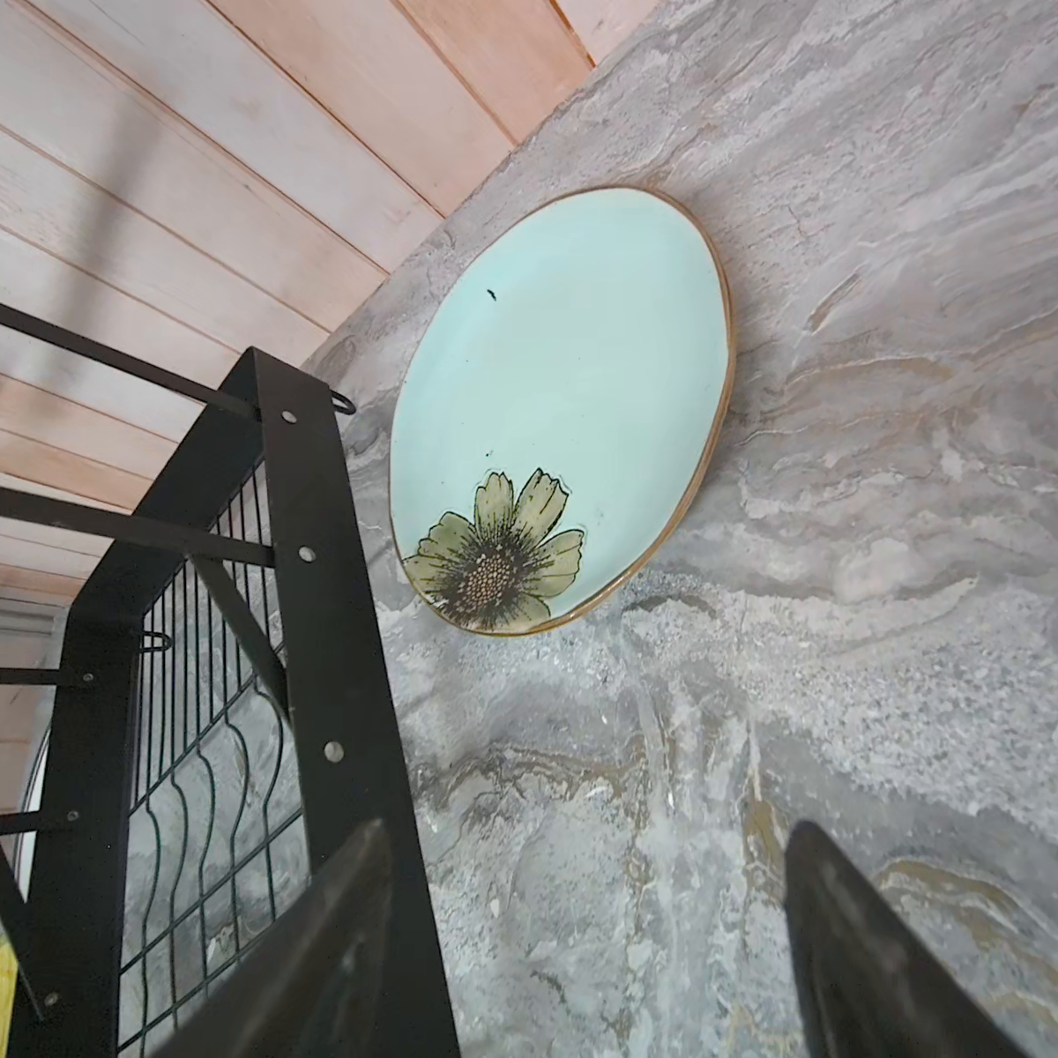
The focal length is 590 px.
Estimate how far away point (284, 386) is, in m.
0.36
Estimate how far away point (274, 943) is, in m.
0.06
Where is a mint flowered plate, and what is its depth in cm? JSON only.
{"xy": [557, 393], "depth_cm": 28.9}
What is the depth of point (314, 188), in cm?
39.7
